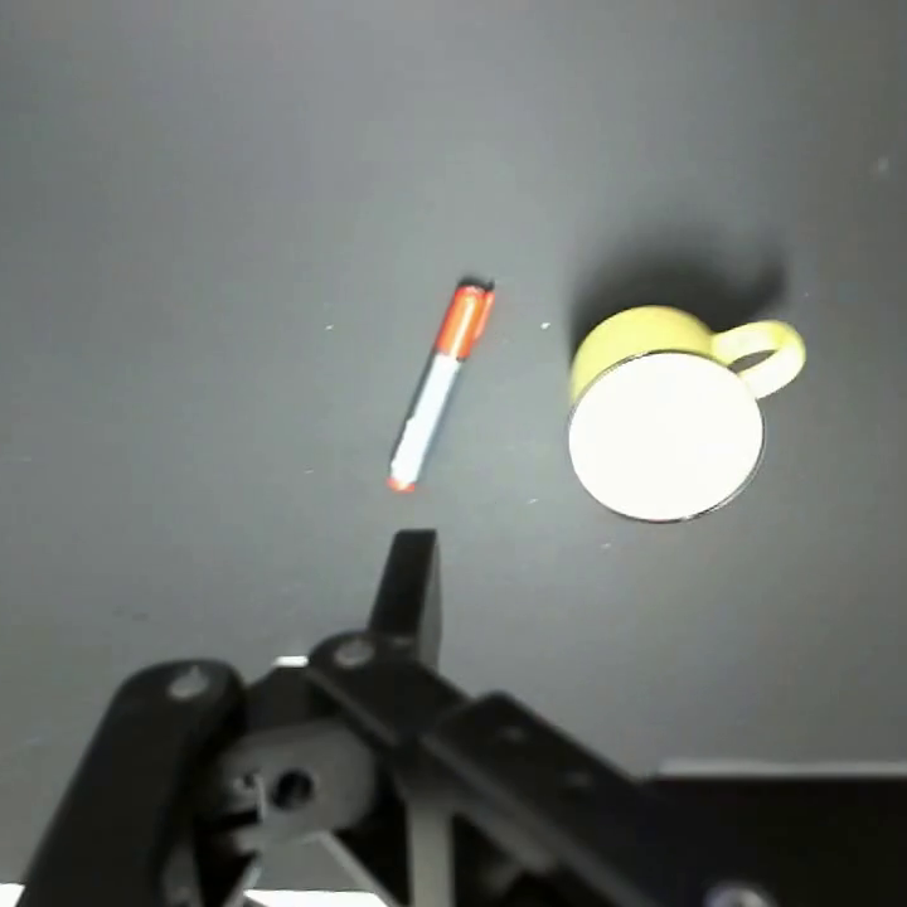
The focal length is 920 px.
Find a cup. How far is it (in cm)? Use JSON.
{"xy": [663, 432], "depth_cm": 45.4}
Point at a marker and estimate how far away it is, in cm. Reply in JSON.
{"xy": [473, 294], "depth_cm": 50.2}
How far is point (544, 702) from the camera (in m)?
0.652
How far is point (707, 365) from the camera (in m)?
0.436
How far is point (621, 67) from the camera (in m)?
0.455
